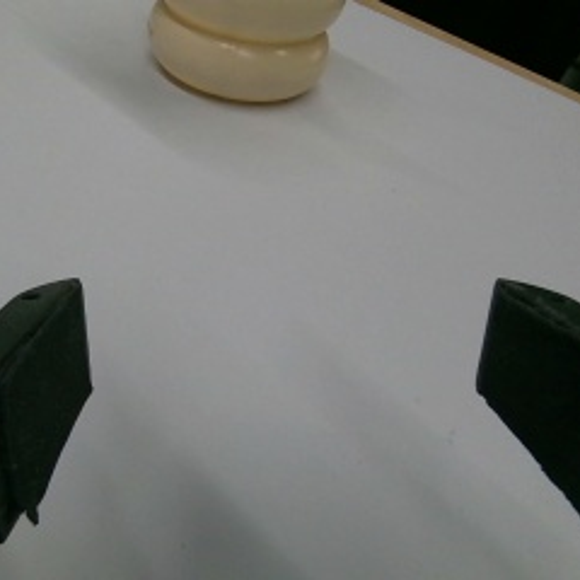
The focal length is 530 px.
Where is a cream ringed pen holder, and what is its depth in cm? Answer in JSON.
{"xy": [240, 49], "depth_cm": 25.9}
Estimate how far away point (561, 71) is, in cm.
145.5
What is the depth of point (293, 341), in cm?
17.6
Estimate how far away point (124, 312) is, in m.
0.17
